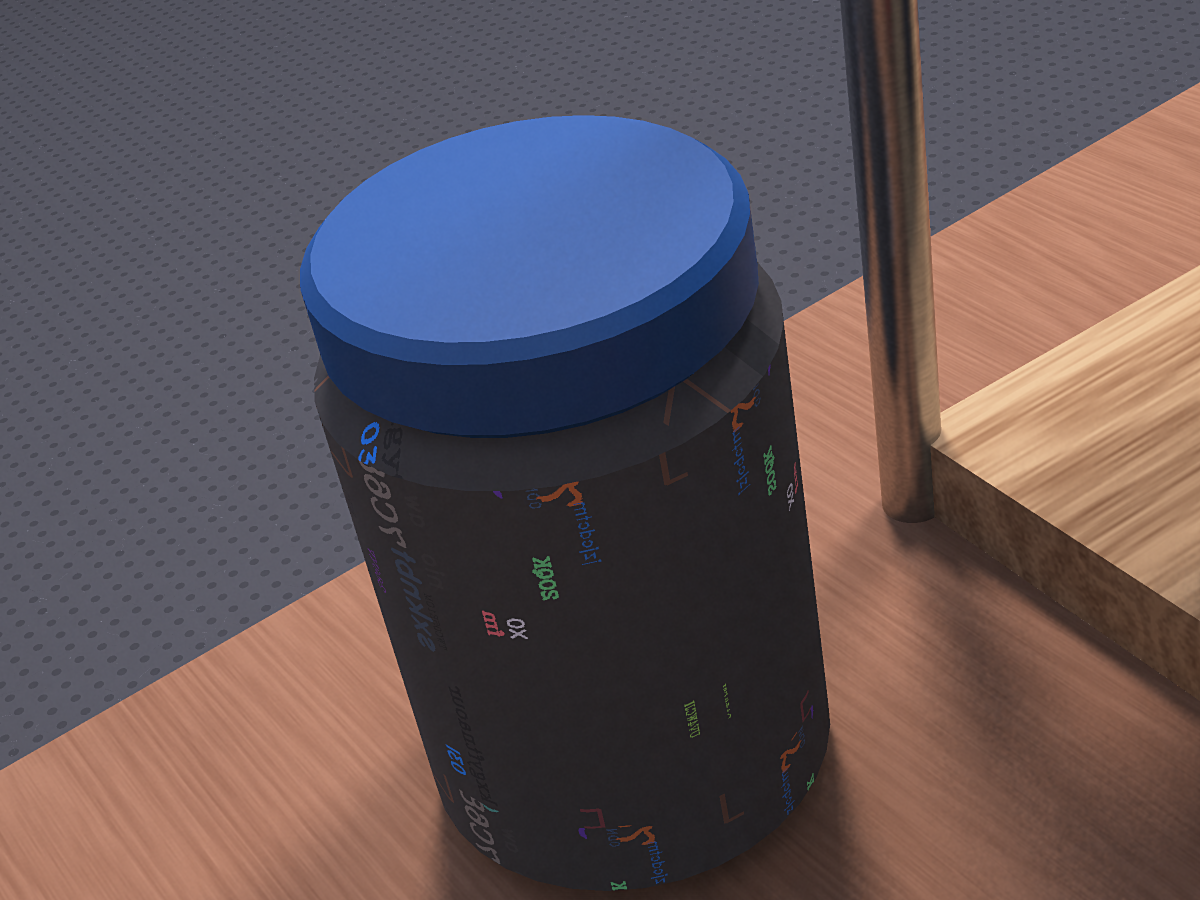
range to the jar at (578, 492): 230 mm
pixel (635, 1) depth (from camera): 2076 mm
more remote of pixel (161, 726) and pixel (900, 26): pixel (161, 726)
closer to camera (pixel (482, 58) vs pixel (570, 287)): pixel (570, 287)
